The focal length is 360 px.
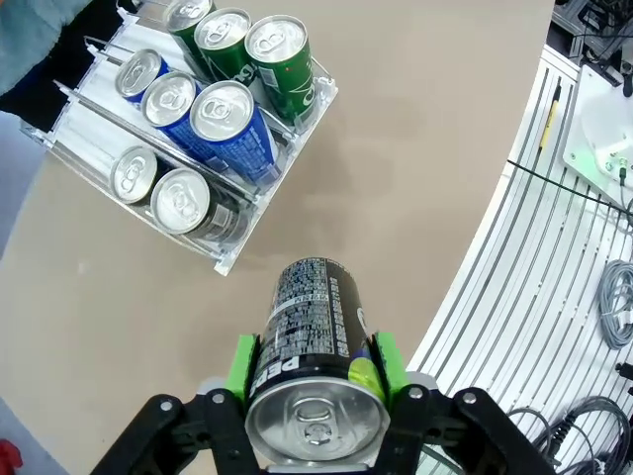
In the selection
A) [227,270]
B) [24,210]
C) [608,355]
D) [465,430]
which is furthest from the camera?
[608,355]

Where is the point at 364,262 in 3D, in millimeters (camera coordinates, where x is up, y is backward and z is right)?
(-24, -377, 49)

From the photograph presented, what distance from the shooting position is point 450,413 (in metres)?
0.097

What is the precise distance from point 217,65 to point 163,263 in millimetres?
233

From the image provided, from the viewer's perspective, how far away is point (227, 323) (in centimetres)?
38.1

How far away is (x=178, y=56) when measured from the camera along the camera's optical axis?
0.417 metres

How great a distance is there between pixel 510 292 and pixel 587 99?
404 millimetres

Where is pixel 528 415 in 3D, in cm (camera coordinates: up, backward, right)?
(-28.5, -46.2, 34.3)

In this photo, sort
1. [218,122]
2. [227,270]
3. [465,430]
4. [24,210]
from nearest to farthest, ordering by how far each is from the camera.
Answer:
[465,430], [218,122], [227,270], [24,210]

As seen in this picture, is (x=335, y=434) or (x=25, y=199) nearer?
(x=335, y=434)

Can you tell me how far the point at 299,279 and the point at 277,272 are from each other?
0.709 ft

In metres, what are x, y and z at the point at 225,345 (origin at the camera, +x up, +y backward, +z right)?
(-0.118, -0.379, -0.105)

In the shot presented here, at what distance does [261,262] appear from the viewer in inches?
15.17

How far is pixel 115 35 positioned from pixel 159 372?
506 mm

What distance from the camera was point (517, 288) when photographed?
1.604ft

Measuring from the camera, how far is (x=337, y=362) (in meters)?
0.110

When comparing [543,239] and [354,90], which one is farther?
[543,239]

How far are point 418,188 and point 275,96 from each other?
0.182m

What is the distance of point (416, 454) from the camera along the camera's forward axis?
0.077 metres

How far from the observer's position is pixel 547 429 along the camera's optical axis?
44.3cm

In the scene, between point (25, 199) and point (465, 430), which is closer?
point (465, 430)

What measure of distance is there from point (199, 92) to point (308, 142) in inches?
6.20

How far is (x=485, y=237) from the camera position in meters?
0.499
